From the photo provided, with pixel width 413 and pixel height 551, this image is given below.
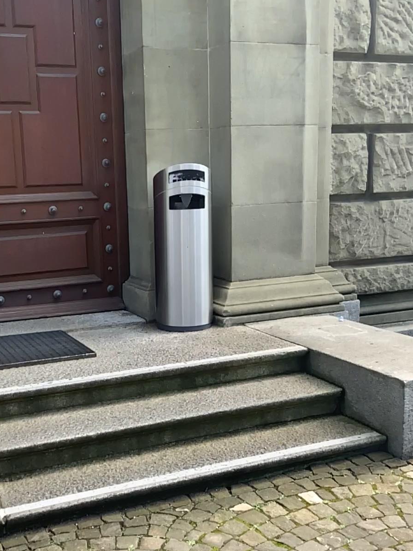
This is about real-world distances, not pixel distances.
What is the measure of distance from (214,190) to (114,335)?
1247 millimetres

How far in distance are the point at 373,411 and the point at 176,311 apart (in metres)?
1.43

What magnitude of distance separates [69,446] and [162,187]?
6.34ft

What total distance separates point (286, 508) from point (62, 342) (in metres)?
1.74

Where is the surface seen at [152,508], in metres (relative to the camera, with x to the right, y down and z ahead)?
(-0.23, 0.99, 3.08)

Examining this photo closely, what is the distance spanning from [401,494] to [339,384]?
98cm

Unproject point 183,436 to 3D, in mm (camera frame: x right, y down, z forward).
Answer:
(-112, 785, 3576)

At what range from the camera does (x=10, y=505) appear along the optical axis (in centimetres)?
291

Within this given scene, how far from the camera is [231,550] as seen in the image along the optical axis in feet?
9.01

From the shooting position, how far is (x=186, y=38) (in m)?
4.90

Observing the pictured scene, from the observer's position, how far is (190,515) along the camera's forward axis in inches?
119

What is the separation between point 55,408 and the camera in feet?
11.7

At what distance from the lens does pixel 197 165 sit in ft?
16.1

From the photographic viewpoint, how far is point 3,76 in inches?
191

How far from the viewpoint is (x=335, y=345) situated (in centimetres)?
415

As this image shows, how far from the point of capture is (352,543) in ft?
9.18

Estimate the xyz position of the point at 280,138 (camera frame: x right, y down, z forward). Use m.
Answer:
(0.49, -0.91, 5.03)
